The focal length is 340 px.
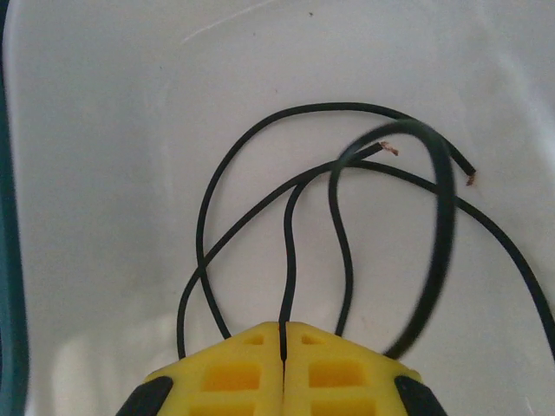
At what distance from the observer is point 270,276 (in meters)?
0.15

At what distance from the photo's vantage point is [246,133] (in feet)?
0.51

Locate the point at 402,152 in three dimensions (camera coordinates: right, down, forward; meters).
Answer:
(0.049, -0.024, 0.134)

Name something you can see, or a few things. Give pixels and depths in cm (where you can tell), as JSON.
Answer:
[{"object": "tray floor", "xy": [130, 104], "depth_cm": 15.4}, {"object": "black cable", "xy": [289, 260]}]

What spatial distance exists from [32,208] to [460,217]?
149mm

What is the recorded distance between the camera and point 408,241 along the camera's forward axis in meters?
0.13

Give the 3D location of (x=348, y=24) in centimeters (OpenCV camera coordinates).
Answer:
(3.0, -7.9, 14.3)

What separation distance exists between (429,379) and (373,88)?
0.12 metres

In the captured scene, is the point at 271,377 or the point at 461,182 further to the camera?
the point at 461,182

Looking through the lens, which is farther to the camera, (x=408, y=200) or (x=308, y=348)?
(x=408, y=200)

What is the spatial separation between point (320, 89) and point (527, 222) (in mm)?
94

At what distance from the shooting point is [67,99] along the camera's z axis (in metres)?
0.13

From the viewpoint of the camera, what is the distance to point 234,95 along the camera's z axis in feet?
0.52

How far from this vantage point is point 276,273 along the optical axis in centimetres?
14.7

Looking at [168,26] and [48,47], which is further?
[168,26]

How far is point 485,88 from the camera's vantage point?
0.412 ft

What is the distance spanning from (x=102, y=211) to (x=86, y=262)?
0.073ft

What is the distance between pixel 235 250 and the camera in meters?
0.15
